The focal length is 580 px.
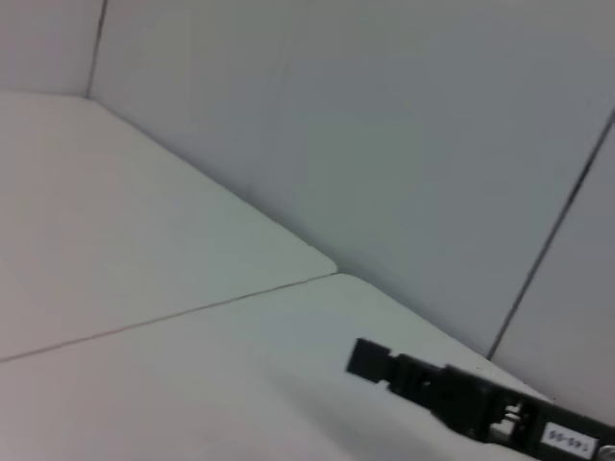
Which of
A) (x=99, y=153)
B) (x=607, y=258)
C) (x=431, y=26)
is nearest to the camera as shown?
(x=607, y=258)

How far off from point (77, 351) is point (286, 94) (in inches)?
17.71

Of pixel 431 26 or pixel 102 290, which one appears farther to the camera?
pixel 431 26

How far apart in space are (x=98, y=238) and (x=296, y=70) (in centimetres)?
33.0

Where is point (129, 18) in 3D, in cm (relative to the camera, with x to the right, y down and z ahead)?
(-26.8, -33.8, 92.1)

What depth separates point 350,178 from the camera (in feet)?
2.326

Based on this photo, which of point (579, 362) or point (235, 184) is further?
point (235, 184)

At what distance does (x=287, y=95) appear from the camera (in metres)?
0.756

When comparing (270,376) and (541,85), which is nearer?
(270,376)

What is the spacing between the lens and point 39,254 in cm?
52.4

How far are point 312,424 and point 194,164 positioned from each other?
0.530 m

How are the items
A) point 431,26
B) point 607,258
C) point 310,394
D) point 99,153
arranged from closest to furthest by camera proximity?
point 310,394 < point 607,258 < point 431,26 < point 99,153

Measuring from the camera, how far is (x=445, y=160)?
2.076 feet

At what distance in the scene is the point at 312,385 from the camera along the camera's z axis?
18.54 inches

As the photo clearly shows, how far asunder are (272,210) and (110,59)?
0.409 metres

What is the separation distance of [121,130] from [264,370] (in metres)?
0.569

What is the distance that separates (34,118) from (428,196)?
56.2 cm

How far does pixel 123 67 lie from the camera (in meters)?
0.945

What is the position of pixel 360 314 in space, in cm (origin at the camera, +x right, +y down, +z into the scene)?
(6.1, 8.3, 60.6)

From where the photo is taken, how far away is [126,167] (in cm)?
77.4

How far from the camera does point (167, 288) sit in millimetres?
538

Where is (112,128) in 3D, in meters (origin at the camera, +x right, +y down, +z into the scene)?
(-0.287, -0.163, 0.898)

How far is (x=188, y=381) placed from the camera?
43.0cm
